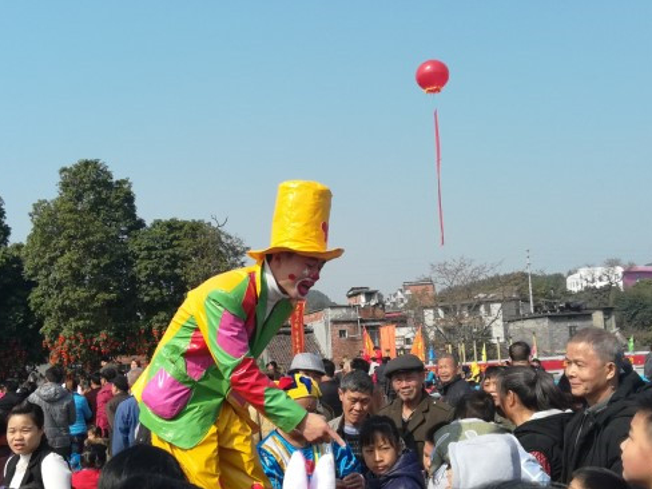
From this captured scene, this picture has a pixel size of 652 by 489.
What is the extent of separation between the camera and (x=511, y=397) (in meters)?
5.17

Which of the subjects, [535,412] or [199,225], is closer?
[535,412]

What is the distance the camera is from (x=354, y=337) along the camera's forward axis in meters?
51.0

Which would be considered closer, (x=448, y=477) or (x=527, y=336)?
(x=448, y=477)

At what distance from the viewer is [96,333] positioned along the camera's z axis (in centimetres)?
3228

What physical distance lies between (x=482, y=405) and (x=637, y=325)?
2473 inches

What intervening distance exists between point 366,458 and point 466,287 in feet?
149

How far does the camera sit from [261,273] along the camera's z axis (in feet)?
14.0

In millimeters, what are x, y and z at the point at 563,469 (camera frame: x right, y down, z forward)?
(1185, 1125, 4543)

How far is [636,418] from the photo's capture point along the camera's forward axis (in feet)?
10.9

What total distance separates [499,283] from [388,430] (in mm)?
52397

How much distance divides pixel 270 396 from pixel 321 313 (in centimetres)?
4915

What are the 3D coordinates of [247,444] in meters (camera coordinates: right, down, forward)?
(-0.36, 0.93, 4.27)

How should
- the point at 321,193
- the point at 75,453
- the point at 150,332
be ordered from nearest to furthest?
the point at 321,193
the point at 75,453
the point at 150,332

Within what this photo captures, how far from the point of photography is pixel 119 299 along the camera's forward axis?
110 feet

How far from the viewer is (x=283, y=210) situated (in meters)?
4.20

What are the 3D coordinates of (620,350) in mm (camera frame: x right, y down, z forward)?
(1495, 540, 4637)

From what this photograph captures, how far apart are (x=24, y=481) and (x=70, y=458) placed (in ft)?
19.8

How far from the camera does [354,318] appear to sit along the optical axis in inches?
2042

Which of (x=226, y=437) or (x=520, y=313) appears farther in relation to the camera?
(x=520, y=313)

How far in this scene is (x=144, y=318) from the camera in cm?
3428

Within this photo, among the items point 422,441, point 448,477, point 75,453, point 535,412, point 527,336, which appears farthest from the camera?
point 527,336

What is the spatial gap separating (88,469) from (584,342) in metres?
2.81
